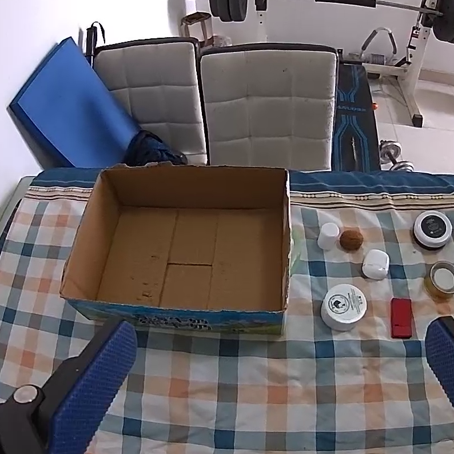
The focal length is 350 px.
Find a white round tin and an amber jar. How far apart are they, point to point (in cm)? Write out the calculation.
White round tin: pixel (342, 306), depth ≈ 52.3 cm
Amber jar: pixel (442, 279), depth ≈ 56.6 cm
Offset in the image plane ≈ 19.3 cm
Depth offset = 56.6 - 52.3 = 4.3 cm
Total distance = sqrt(offset in the image plane^2 + depth offset^2) = sqrt(19.3^2 + 4.3^2) = 19.8 cm
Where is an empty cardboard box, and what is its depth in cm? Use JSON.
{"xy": [187, 251], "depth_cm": 61.1}
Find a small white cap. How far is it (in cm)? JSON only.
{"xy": [328, 235], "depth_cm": 59.9}
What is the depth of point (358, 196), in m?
0.68
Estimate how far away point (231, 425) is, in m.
0.44
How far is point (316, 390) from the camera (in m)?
0.47
